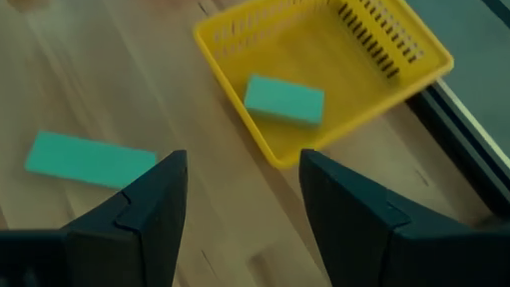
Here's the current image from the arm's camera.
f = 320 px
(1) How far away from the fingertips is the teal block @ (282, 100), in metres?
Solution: about 0.148 m
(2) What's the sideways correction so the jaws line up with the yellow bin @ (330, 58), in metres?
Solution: right: 0.089 m
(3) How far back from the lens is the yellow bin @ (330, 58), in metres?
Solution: about 0.283 m
